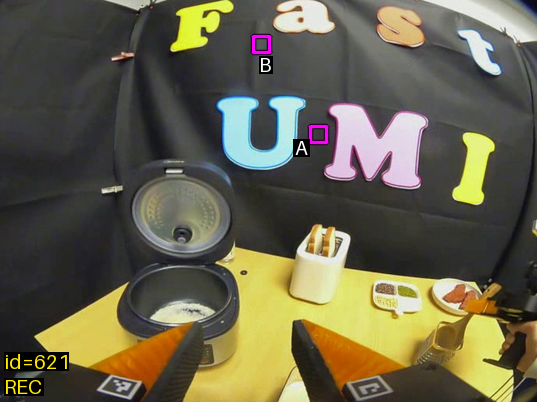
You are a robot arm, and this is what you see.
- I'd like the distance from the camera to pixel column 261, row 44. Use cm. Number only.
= 80.4
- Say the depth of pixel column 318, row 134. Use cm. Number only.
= 84.4
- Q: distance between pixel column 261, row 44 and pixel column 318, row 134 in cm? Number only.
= 47.7
